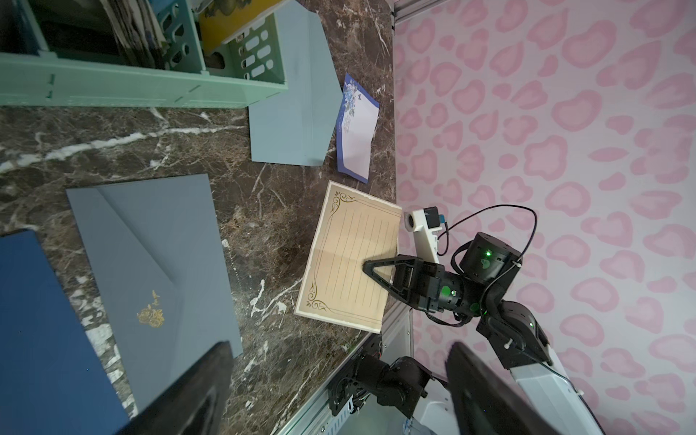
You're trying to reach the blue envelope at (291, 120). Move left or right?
left
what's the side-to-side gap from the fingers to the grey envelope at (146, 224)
left by 18.5 cm
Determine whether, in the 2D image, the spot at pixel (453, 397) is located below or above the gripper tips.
below
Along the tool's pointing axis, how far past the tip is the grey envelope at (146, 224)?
14.3 cm
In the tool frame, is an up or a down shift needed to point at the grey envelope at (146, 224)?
down
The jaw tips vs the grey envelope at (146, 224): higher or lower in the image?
lower
